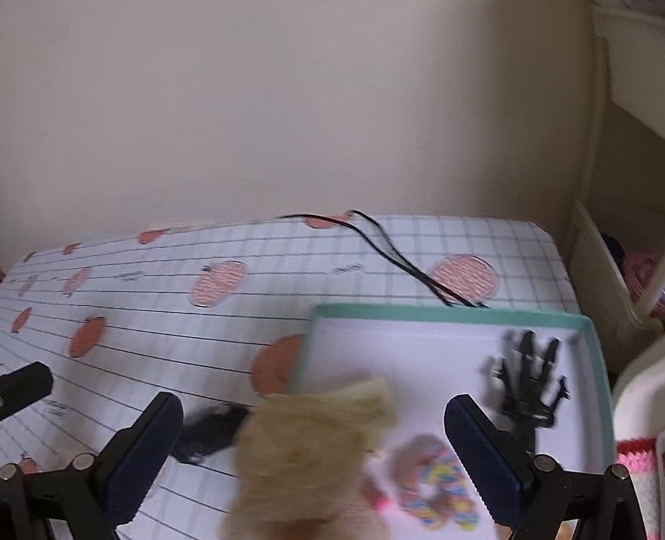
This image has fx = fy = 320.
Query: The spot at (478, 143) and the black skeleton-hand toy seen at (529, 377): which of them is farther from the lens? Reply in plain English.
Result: Farther: the spot at (478, 143)
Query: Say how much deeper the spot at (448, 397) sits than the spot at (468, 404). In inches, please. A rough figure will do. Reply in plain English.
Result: The gap is 4 inches.
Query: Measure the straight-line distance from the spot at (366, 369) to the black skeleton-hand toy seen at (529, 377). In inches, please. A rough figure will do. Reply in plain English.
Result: Around 5 inches, point to point.
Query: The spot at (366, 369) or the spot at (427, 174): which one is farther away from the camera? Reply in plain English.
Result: The spot at (427, 174) is farther.
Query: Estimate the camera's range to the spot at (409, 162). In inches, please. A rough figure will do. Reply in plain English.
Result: Around 15 inches.
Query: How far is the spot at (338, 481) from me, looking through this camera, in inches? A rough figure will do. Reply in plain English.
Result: Roughly 5 inches from the viewpoint.
